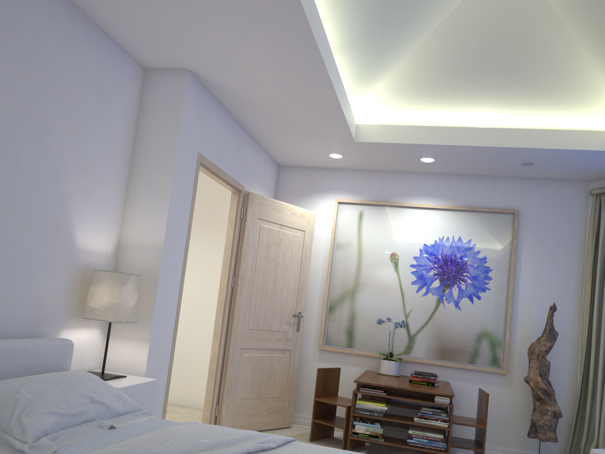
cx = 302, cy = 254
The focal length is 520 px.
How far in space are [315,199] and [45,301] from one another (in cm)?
301

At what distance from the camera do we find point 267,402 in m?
4.59

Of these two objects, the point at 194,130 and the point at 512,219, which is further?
the point at 512,219

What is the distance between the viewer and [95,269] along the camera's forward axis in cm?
303

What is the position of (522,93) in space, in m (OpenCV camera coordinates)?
(1.64, -1.21, 3.91)

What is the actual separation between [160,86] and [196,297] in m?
2.52

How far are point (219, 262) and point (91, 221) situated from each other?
2.41 metres

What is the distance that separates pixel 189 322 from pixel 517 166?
3412mm

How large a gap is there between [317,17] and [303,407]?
3.48 metres

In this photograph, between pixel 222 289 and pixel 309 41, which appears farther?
pixel 222 289

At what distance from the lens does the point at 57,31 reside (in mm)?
2567

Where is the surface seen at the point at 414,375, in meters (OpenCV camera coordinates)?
(0.91, 0.98, 4.24)

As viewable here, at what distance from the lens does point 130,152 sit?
10.7 ft

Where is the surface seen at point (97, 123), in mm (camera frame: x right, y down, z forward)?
(-1149, -734, 2928)

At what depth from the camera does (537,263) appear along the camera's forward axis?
4.64 m

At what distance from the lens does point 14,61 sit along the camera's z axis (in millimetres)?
2331

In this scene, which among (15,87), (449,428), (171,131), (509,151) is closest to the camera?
(15,87)

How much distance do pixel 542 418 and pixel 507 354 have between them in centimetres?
60

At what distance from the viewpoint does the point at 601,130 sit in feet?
12.7

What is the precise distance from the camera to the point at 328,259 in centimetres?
504

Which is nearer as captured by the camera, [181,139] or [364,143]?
[181,139]

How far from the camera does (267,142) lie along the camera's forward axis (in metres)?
4.59

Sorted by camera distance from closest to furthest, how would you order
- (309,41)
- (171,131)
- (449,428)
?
(309,41), (171,131), (449,428)
